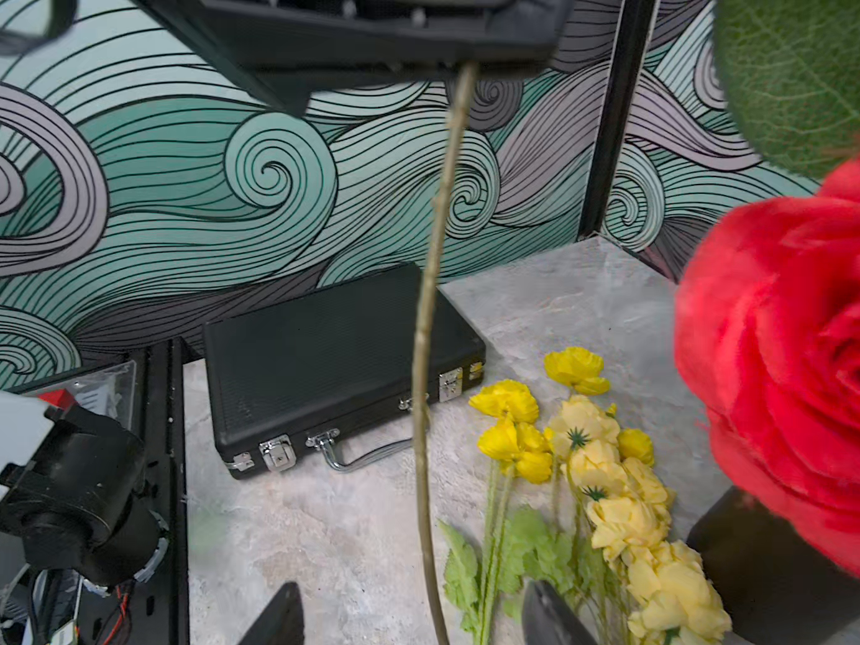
Input: To avoid crossing, the arm entering from the image's right edge should take which object, the black vase or the shiny metal handle?
Output: the black vase
Input: Taking x to grow rightward, would the offset dx = x_object - x_centre for the black vase be positive or negative?
Output: positive
Input: Does the shiny metal handle miss out on being the more distant of it and the black vase from the lens?
Output: no
Input: If the image gets a direction arrow showing which way the shiny metal handle must move to reach the gripper, does it point right or left?
Output: right
